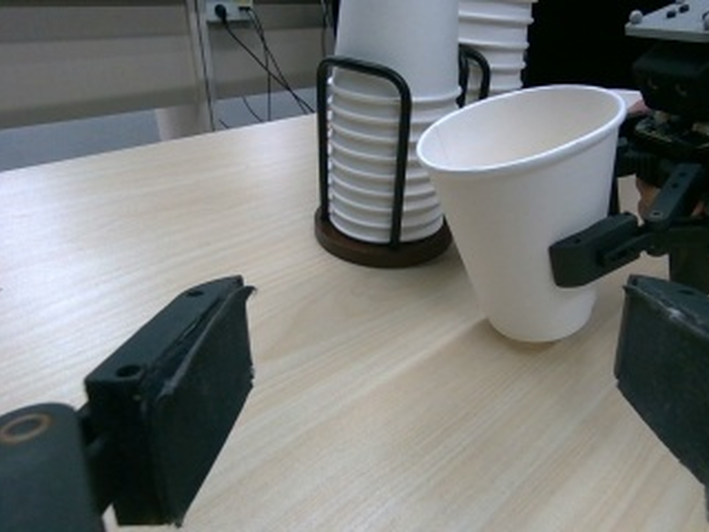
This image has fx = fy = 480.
[request] Depth to point (x=153, y=426), please. A rough figure will do.
[reply] 7 centimetres from the camera.
[request] Which is nearer to the camera, would you say: point (x=213, y=256) or point (x=499, y=402)?
[reply] Closer: point (x=499, y=402)
[request] depth check: point (x=120, y=444) vs point (x=298, y=442), which is farther
[reply] The farther one is point (x=298, y=442).
[request] Estimate depth: point (x=670, y=45). A rough figure will do.
[reply] It's roughly 22 centimetres from the lens.
[request] From this vantage point, how far off is point (x=344, y=362)? A rough figure will do.
[reply] 25 centimetres, roughly.
[request] Work out how far point (x=153, y=426) is from point (x=298, y=442). A rough figure will do.
[reply] Around 15 centimetres, point to point.
